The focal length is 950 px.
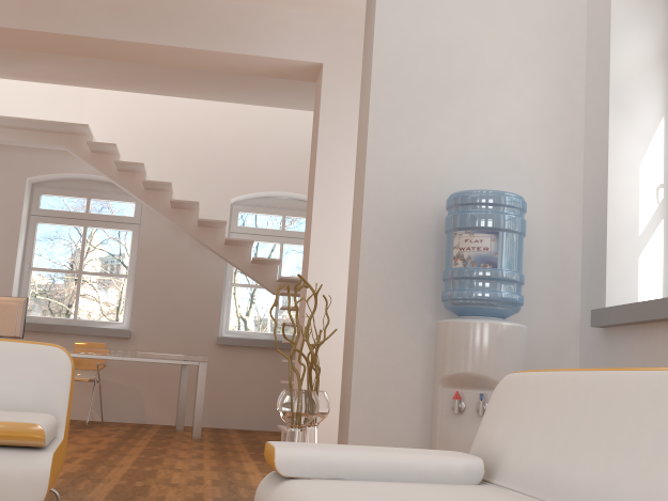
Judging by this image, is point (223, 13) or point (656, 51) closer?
point (656, 51)

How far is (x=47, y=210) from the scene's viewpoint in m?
11.0

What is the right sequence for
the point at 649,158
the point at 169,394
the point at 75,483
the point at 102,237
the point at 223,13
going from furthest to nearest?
the point at 102,237 → the point at 169,394 → the point at 223,13 → the point at 75,483 → the point at 649,158

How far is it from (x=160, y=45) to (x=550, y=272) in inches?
148

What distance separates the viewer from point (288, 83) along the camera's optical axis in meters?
9.11

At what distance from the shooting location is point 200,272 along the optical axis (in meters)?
10.8

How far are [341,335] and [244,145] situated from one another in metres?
4.64

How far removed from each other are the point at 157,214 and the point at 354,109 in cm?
429

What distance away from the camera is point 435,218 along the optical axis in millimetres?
4651

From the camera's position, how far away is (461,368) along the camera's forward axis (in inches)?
163

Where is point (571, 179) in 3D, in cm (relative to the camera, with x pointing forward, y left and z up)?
(478, -120, 36)

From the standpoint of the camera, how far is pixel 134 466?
5.91m

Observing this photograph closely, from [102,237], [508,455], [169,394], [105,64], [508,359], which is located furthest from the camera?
[102,237]

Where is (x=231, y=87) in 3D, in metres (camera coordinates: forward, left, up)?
(9.34, 1.01, 1.62)

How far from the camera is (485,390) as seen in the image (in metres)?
4.15

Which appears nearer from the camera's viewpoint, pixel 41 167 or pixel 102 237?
pixel 41 167

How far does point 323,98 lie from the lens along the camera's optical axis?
7.19m

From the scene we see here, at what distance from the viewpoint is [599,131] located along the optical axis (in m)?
4.62

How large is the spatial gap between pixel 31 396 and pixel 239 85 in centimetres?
644

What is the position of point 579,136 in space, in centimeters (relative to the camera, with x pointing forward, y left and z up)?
(481, -126, 59)

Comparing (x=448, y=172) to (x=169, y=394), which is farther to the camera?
(x=169, y=394)

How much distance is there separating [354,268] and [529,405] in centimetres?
239

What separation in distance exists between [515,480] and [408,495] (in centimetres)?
36
